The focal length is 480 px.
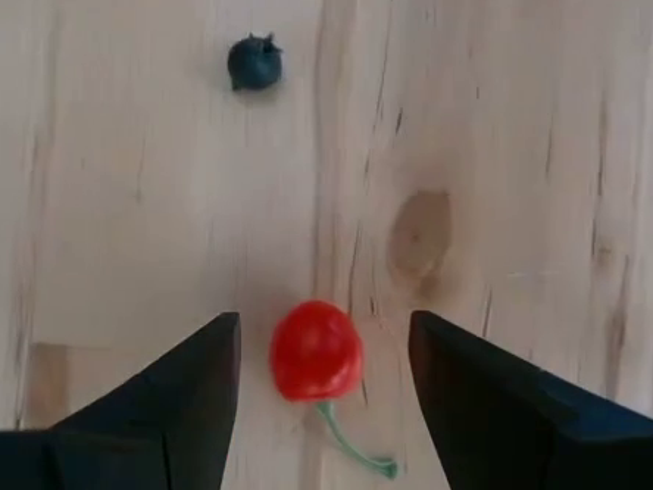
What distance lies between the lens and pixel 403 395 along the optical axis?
131 mm

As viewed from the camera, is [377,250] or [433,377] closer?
[433,377]

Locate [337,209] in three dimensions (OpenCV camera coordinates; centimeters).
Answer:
(0.3, -1.0, 13.3)

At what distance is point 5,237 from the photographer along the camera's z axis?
0.131 m

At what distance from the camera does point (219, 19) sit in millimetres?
135

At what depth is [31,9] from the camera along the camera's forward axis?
0.441 ft

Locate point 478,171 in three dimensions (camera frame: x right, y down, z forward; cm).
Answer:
(4.1, -2.0, 13.4)

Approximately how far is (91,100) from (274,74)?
0.054 meters

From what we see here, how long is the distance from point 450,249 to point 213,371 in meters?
0.078

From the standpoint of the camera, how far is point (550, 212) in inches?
5.27

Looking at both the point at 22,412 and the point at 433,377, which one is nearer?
the point at 433,377

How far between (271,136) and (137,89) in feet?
0.136

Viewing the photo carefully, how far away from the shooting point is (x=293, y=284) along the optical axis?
0.132 metres

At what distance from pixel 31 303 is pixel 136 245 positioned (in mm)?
35

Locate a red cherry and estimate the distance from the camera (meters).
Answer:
[315,350], 0.112 meters

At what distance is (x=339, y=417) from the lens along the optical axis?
13.1cm

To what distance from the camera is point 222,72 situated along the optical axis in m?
0.134

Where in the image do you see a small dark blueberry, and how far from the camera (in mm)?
(253,62), 127 mm
